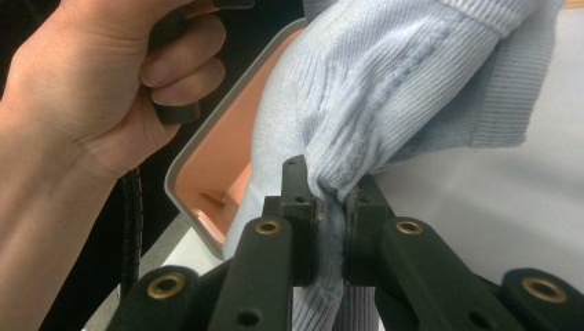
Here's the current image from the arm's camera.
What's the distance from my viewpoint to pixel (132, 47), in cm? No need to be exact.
approximately 12 cm
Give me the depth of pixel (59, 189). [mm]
approximately 139 mm
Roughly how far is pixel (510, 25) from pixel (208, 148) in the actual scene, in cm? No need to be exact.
approximately 33 cm
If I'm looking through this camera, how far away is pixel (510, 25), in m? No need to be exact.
approximately 0.08 m
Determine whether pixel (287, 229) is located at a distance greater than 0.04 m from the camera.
yes
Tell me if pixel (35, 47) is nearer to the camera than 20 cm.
yes
